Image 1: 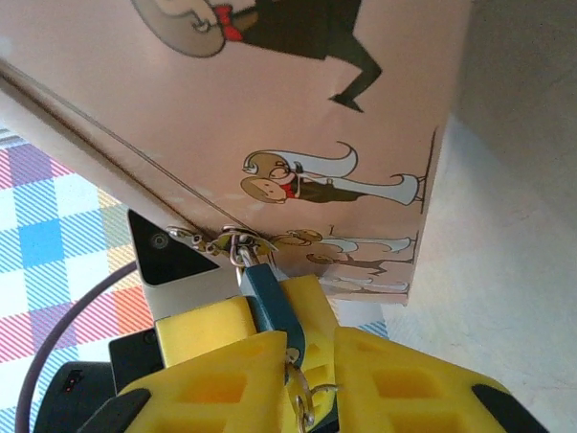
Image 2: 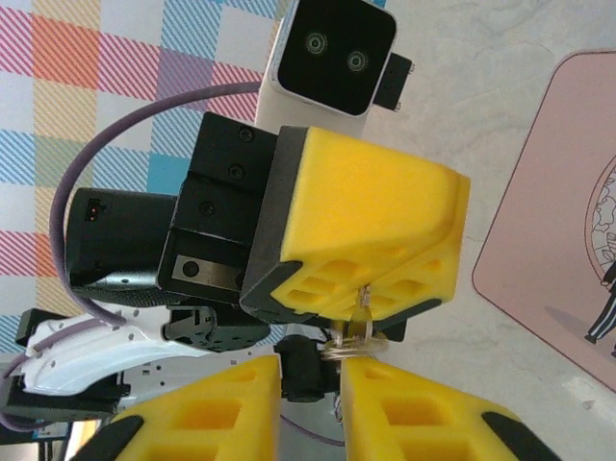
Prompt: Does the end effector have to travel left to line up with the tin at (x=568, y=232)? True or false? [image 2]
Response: False

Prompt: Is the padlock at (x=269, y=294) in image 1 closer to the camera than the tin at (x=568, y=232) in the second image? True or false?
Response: True

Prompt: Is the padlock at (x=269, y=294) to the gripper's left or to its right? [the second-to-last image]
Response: Left

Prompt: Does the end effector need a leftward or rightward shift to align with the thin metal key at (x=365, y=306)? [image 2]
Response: Right

